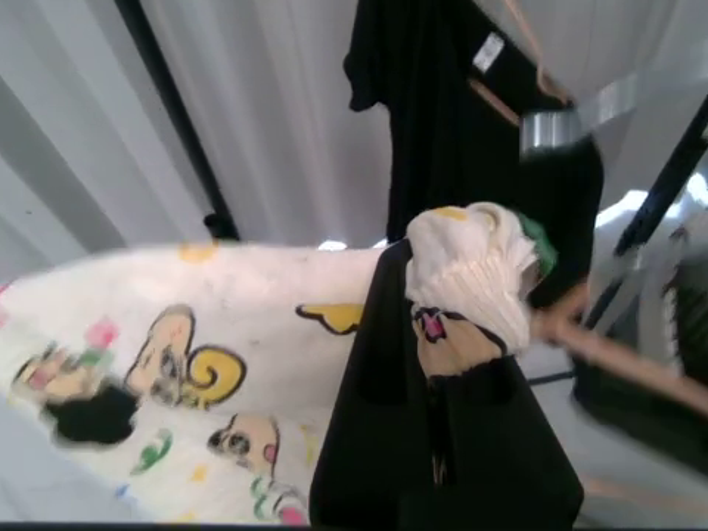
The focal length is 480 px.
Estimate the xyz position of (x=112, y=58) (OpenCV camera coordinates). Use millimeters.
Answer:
(-464, -400, 939)

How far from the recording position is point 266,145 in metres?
1.185

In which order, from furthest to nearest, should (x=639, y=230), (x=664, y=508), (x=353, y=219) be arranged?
(x=353, y=219)
(x=664, y=508)
(x=639, y=230)

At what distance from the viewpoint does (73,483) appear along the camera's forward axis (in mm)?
1157

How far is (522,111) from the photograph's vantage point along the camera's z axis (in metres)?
0.486

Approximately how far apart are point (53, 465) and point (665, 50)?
174.9 cm

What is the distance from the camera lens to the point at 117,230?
1.352m

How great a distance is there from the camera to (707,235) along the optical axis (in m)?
0.997

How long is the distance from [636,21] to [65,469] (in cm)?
166.0

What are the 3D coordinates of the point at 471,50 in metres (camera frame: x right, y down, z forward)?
(0.125, -0.227, 0.501)

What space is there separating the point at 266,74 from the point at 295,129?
0.157 metres

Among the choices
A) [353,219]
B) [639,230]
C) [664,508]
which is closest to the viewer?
[639,230]

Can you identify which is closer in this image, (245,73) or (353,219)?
(245,73)

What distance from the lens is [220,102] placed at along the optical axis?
1083 mm

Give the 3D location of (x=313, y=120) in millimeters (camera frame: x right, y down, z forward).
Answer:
(-94, -343, 1139)

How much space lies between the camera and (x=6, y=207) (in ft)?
3.871

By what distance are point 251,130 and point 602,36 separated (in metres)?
0.823

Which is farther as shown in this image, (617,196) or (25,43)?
(617,196)

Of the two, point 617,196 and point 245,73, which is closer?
point 245,73

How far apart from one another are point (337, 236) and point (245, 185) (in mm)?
319

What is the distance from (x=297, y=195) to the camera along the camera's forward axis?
4.363 ft

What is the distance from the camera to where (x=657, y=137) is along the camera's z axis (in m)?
1.283

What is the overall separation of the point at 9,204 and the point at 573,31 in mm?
1359
